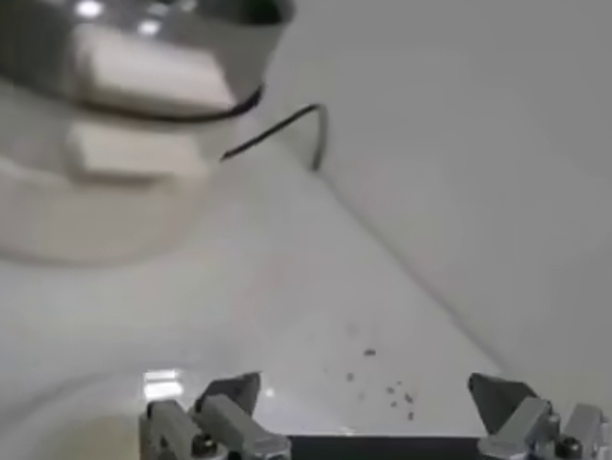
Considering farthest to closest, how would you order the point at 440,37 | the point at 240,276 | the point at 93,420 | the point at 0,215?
the point at 440,37, the point at 240,276, the point at 0,215, the point at 93,420

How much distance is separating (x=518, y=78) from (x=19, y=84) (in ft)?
1.437

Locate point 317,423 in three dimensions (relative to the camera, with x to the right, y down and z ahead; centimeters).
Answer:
(0.9, 13.7, 38.7)

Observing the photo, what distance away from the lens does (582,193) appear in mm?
517

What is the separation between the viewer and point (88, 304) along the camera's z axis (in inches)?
15.44

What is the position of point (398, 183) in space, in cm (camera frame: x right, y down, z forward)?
(10.9, -5.3, 65.0)

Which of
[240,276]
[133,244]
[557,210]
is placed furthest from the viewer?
[557,210]

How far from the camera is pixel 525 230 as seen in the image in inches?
22.10

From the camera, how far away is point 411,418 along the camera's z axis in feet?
1.442

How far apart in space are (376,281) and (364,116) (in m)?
0.226

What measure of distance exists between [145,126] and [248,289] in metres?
0.164

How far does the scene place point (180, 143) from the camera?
0.385m

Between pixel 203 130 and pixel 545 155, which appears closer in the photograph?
pixel 203 130

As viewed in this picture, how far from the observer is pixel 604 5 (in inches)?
19.24

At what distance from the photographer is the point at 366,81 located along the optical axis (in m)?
0.664

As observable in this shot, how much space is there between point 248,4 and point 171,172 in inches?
6.49

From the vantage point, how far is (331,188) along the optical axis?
0.620m

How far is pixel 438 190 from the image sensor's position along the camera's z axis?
2.048 feet

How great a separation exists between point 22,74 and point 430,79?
41.5cm

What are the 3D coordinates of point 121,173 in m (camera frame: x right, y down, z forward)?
(-0.119, -0.036, 0.372)

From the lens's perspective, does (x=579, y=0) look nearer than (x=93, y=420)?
No

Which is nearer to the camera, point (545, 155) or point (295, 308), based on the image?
point (295, 308)

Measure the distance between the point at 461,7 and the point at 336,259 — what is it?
0.953 feet
